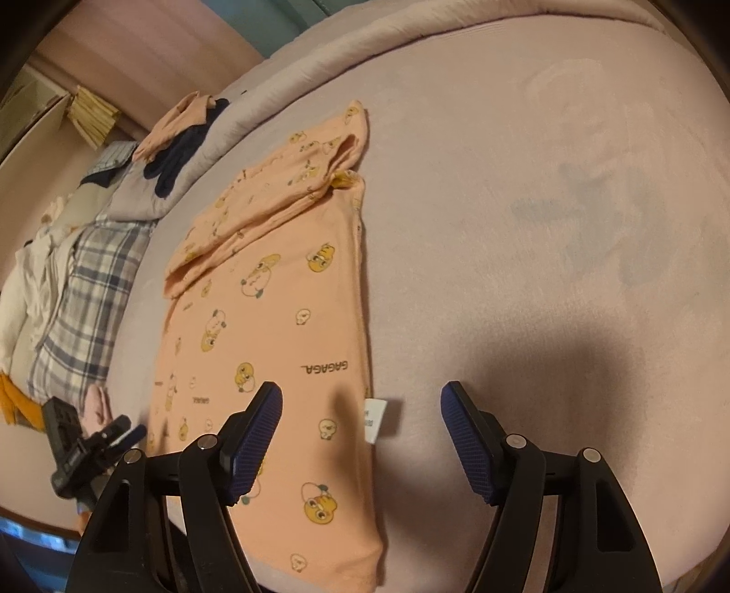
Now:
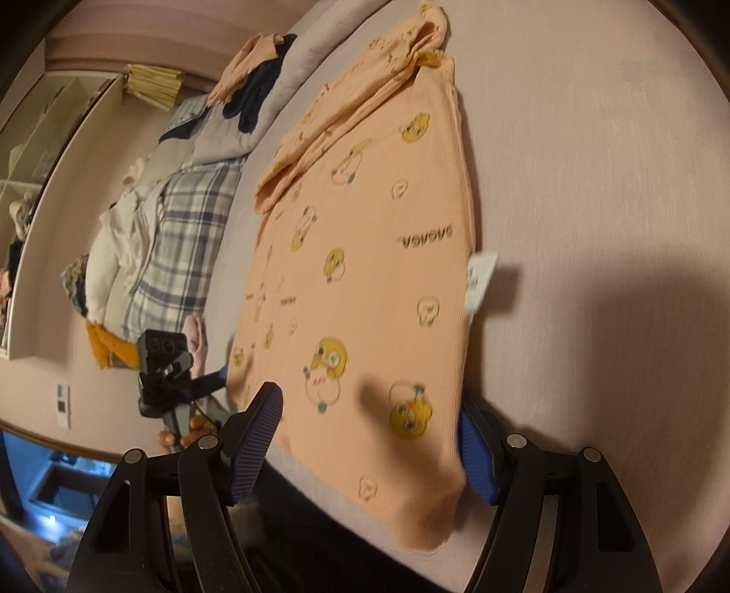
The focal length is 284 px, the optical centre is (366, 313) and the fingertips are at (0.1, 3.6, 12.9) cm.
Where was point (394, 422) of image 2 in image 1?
[308, 512]
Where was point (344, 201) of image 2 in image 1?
[253, 315]
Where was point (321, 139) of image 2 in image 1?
[233, 239]
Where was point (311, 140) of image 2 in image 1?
[224, 238]
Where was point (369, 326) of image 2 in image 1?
[278, 439]
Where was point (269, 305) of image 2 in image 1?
[181, 399]
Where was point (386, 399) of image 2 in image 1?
[299, 495]
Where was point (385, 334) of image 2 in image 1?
[293, 447]
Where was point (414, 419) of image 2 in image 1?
[323, 510]
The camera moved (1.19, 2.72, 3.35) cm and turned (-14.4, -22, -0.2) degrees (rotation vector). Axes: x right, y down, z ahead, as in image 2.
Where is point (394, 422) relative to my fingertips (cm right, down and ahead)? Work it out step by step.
In image 1: (308, 512)
Lens distortion: too large to triangulate
Depth ≈ 12.0 cm
Right of the camera ≈ 1.2 cm
Down from the camera ≈ 4.9 cm
Offset = (right, down, depth) - fingertips = (1.2, 4.9, 12.0) - (0.1, 3.6, 12.9) = (1.1, 1.3, -0.9) cm
Is that point where the fingertips would close? yes
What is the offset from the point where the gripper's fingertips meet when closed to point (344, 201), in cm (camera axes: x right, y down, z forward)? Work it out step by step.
In image 1: (253, 315)
Lens distortion: too large to triangulate
Depth ≈ 19.6 cm
Right of the camera ≈ -1.6 cm
Down from the camera ≈ -8.2 cm
Offset = (right, down, depth) - fingertips = (-1.6, -8.2, 19.6) - (0.1, 3.6, 12.9) = (-1.7, -11.8, 6.7) cm
Is that point where the fingertips would close? no
